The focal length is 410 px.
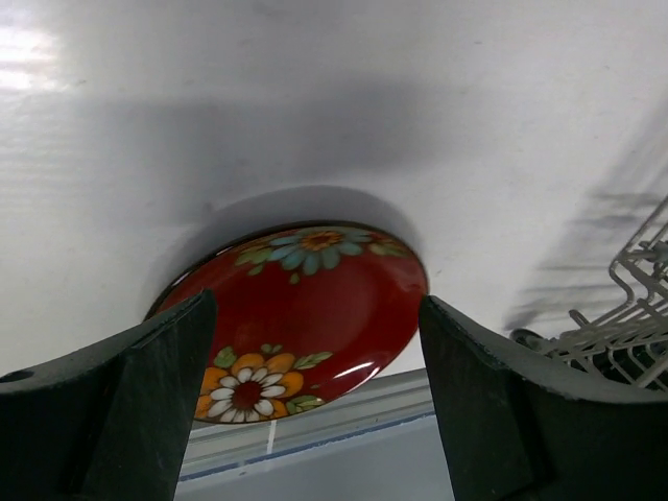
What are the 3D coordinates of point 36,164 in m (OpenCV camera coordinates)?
(-0.102, -0.031, 0.139)

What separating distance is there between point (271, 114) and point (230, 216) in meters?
0.049

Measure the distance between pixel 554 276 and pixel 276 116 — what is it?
256 millimetres

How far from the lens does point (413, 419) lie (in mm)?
390

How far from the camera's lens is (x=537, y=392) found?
6.4 centimetres

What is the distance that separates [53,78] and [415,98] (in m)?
0.131

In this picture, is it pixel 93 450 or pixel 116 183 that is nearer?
pixel 93 450

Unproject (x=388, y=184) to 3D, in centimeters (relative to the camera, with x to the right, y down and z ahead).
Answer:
(2.7, -3.3, 19.7)

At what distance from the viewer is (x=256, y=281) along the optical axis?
7.83 inches

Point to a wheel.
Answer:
[528,338]

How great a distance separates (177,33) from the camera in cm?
12.8

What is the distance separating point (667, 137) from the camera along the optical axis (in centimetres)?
24.5

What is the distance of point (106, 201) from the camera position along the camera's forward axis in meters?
0.156

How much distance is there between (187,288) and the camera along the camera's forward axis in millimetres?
175

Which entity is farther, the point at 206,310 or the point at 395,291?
the point at 395,291

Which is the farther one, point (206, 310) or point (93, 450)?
point (206, 310)

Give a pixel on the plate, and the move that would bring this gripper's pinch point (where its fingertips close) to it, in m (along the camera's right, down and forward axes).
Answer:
(313, 302), offset (-0.004, 0.009, 0.074)

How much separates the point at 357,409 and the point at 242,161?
250 mm

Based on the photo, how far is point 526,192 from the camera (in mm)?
235
